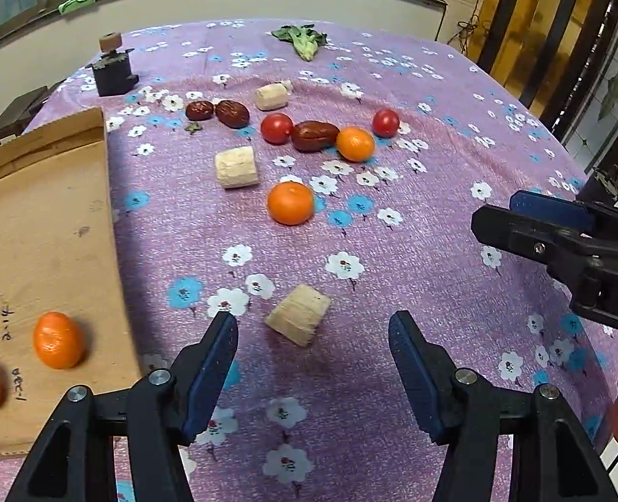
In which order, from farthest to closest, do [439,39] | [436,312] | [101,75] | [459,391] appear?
[439,39]
[101,75]
[436,312]
[459,391]

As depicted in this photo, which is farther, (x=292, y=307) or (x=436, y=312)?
(x=436, y=312)

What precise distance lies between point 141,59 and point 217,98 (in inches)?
10.91

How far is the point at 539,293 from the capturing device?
21.2cm

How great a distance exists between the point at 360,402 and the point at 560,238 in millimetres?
131

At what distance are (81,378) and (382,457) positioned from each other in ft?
0.586

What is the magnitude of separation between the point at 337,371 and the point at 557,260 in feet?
0.418

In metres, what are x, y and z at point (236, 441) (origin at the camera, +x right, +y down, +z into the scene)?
(-0.038, 0.099, 0.132)

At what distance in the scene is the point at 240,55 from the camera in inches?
16.60

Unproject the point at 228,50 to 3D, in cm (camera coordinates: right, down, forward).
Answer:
(-14.3, -34.8, 43.4)

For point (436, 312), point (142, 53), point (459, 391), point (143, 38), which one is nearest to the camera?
point (459, 391)

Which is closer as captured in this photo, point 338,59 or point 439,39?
point 338,59

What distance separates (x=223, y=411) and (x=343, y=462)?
0.227ft

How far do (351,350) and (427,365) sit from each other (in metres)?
0.096

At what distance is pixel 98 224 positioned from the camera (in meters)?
0.199

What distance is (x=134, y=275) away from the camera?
0.600 feet

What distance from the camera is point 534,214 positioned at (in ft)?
0.482

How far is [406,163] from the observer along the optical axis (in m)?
0.282

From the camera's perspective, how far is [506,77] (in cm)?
105.4

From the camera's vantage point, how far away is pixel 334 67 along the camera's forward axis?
0.417 m

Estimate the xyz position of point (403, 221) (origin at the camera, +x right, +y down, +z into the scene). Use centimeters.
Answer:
(7.7, -2.3, 24.0)

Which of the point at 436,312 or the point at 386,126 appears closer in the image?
the point at 436,312

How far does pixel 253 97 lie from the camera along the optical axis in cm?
31.4
